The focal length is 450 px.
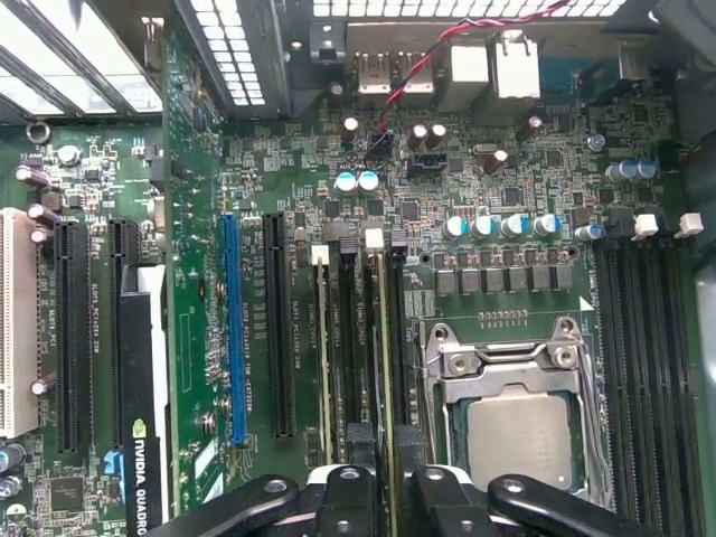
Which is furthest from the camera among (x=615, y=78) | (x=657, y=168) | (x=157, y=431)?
(x=657, y=168)

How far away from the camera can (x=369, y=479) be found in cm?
10.6

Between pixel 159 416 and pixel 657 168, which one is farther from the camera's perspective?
pixel 657 168

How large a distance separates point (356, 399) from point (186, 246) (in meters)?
0.095

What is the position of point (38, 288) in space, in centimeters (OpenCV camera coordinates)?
(-12.8, 0.5, 17.7)

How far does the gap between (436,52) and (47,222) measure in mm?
169

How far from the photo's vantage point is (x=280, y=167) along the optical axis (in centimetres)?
18.9

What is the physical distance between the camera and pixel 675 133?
0.203 meters

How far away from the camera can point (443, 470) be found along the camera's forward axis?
4.34 inches

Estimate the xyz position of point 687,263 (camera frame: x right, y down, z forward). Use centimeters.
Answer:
(15.1, -0.5, 20.0)

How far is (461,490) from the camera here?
0.096 meters

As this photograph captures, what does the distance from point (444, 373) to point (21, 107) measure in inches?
7.75

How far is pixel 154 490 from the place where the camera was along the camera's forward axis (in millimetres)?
111

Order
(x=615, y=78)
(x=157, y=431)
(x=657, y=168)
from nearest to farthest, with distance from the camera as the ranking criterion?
(x=157, y=431), (x=615, y=78), (x=657, y=168)

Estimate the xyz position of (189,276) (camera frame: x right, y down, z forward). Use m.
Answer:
(-0.048, 0.001, 0.127)

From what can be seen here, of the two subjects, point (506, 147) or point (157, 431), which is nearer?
point (157, 431)

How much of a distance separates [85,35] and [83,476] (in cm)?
16.1

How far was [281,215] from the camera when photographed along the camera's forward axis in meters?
0.181

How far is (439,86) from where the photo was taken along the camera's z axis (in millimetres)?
181

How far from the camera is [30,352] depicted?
0.170m

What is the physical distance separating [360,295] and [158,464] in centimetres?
9.8

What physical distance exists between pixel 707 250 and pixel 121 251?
0.820 ft
